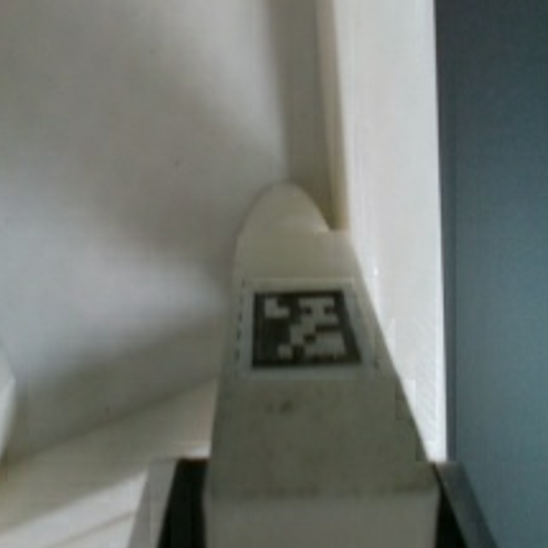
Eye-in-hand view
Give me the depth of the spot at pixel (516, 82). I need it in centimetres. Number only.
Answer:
14.3
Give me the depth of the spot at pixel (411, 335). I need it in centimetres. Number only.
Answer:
12.4
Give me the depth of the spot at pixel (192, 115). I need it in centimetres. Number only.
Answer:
13.2
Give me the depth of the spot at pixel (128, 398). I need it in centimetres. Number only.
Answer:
14.7
